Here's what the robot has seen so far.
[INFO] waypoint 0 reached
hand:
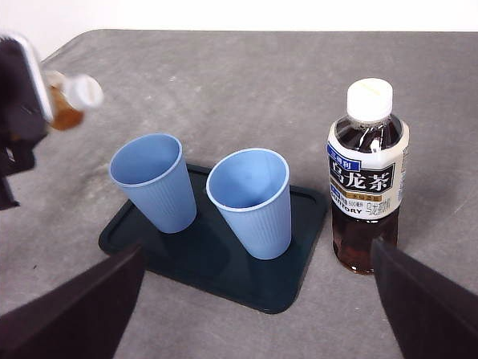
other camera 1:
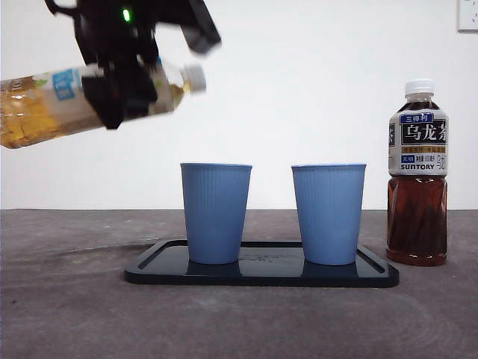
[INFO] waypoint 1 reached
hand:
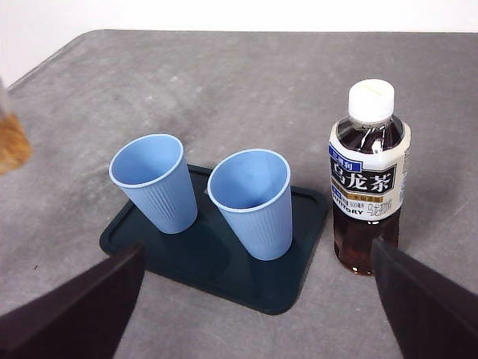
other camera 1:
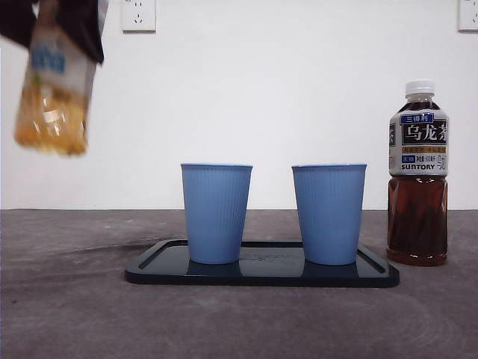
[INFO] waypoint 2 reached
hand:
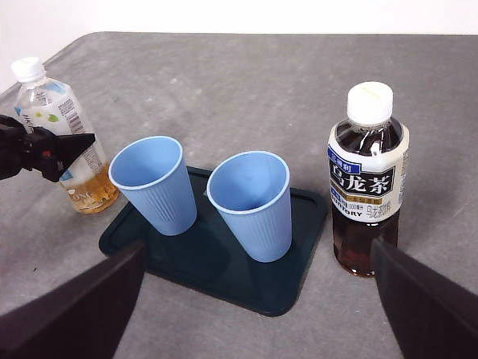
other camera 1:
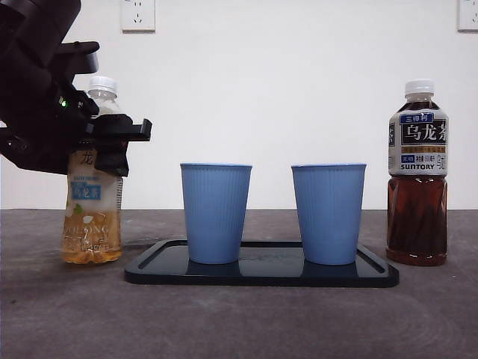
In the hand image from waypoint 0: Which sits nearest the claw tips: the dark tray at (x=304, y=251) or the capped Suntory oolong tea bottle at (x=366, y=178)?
The capped Suntory oolong tea bottle.
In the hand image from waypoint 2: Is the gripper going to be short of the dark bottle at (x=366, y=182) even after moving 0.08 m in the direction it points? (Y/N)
Y.
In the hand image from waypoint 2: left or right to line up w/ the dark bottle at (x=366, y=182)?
Right.
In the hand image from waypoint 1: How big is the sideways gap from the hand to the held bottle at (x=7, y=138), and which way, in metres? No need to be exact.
Left 0.23 m.
